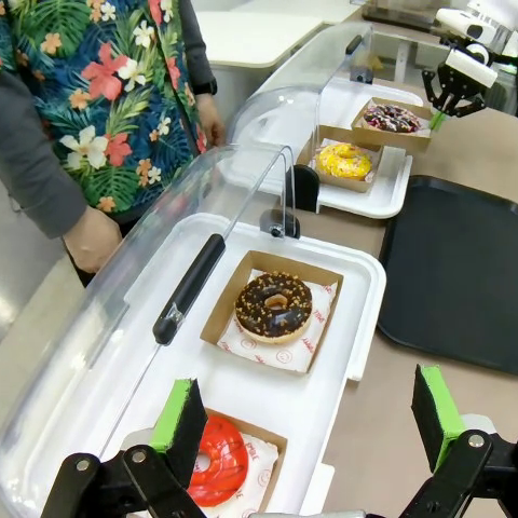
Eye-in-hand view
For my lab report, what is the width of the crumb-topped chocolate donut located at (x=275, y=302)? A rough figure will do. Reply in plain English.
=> 9 cm wide.
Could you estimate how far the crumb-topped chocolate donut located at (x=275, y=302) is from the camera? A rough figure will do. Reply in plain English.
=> It's about 47 cm away.
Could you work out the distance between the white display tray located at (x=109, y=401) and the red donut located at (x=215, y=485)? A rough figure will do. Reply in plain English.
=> About 17 cm apart.
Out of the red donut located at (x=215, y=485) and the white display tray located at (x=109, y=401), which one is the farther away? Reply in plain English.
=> The white display tray, by depth.
